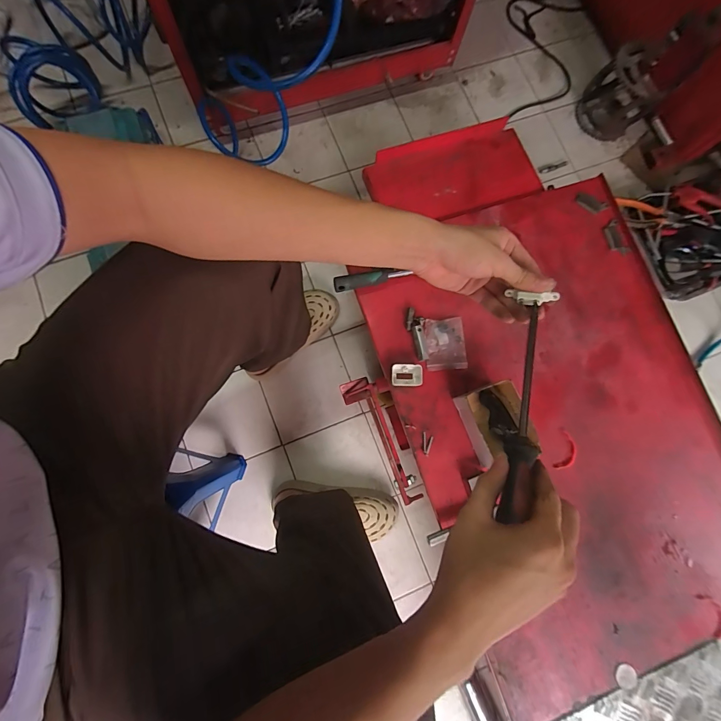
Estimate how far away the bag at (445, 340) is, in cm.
68.3
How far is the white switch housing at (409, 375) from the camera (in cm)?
66.5
